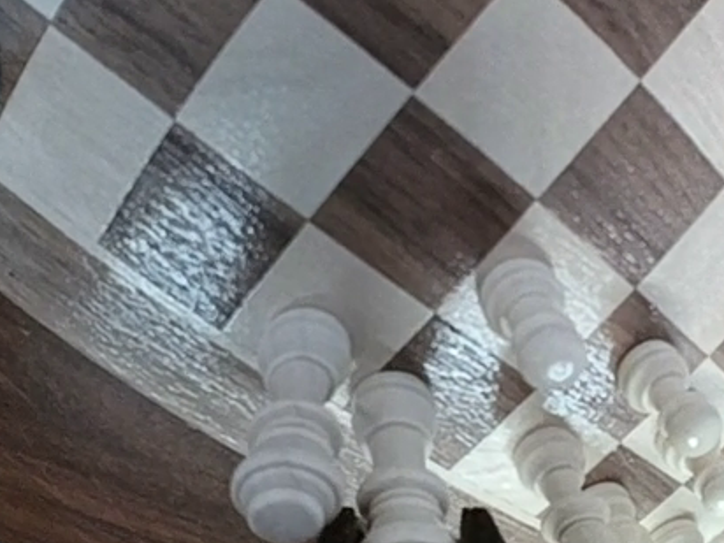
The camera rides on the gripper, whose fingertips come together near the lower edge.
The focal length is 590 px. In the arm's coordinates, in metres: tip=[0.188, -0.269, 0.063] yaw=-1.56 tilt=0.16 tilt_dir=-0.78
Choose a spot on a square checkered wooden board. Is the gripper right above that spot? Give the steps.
Square checkered wooden board: at (324, 43)
Where the gripper would land: (411, 534)
Error right in the picture ≈ -0.012 m
Error up in the picture ≈ 0.079 m
Picture right, in the arm's axes = (cos(yaw), sin(yaw)) = (cos(-1.56), sin(-1.56)) = (0.011, -1.000)
Picture up, in the arm's axes = (-sin(yaw), cos(yaw)) = (1.000, 0.011)
Move = error right × picture right + error up × picture up = -0.012 × (0.011, -1.000) + 0.079 × (1.000, 0.011) = (0.079, 0.013) m
Goal = tip + move = (0.188, -0.269) + (0.079, 0.013) = (0.267, -0.256) m
Length of the move = √(0.079² + 0.013²) = 0.080 m
Lined up (within 0.02 m)? 0.080 ≥ 0.02, so no
